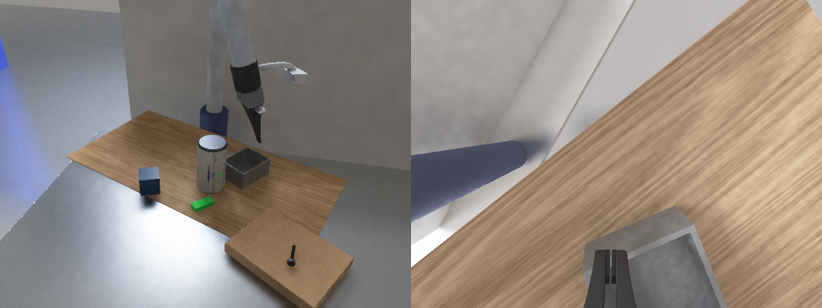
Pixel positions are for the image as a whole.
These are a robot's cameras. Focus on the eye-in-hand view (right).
The point at 739,66 is how far from the camera?
A) 0.215 m
B) 0.119 m
C) 0.066 m
D) 0.389 m
A)
Tell me the distance from the camera to the point at 633,288.
A) 0.109 m
B) 0.222 m
B)
Please report the distance between the lens and the tray located at 661,266.
A) 0.222 m
B) 0.140 m
A)
Distance between the tray located at 661,266 and the point at 739,66 please
A) 0.305 m
B) 0.162 m
C) 0.085 m
B)
Tell me if the point at 724,162 is nearer to the camera than 0.36 m.
A) No
B) Yes
B)
Tell me how far it is between the point at 469,14 and the point at 724,162.
A) 0.277 m
B) 0.831 m
C) 0.480 m
D) 0.160 m
C)
